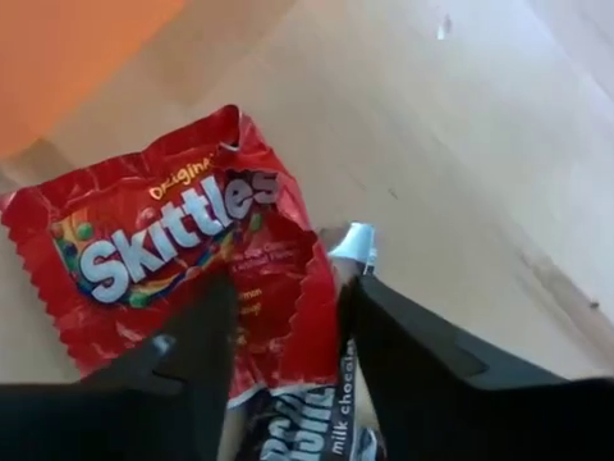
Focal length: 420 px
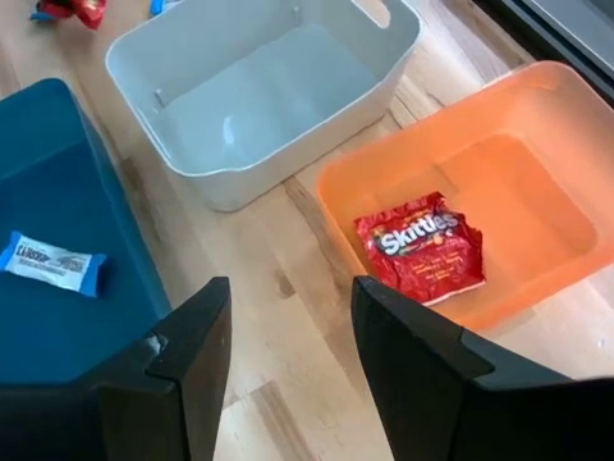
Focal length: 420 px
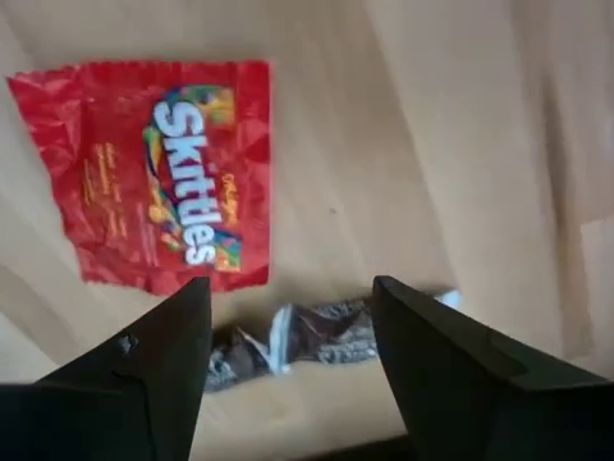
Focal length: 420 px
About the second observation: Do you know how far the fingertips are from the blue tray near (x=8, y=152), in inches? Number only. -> 13.3
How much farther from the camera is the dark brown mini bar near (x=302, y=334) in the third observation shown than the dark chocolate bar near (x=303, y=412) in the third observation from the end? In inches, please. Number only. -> 2.3
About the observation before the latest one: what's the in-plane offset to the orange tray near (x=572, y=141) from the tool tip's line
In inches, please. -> 7.9 right, 0.5 up
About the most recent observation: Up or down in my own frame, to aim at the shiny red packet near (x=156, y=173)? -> up
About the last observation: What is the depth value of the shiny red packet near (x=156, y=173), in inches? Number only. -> 5.2
